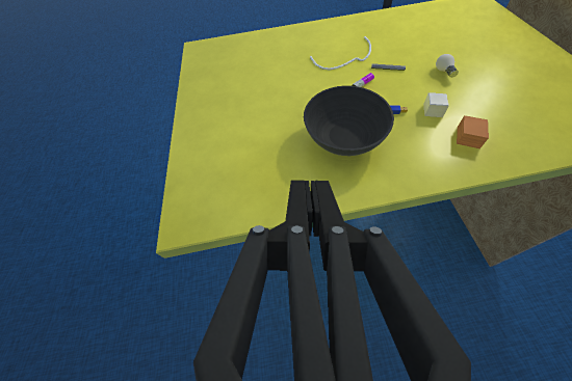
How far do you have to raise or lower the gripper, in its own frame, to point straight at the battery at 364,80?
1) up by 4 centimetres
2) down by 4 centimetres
1) up by 4 centimetres
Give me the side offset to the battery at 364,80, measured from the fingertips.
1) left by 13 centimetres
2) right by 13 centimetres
2) right by 13 centimetres
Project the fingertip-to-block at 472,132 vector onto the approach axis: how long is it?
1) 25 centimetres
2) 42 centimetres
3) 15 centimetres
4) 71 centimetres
1) 25 centimetres
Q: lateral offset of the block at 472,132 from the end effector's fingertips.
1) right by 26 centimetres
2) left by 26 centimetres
1) right by 26 centimetres
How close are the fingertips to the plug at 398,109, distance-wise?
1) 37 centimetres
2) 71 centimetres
1) 37 centimetres
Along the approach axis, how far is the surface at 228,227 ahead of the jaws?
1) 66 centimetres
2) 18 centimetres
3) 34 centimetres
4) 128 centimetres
2) 18 centimetres
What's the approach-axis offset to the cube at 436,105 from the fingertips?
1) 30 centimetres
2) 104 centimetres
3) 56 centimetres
1) 30 centimetres
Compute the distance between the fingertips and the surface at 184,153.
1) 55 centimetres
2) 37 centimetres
2) 37 centimetres
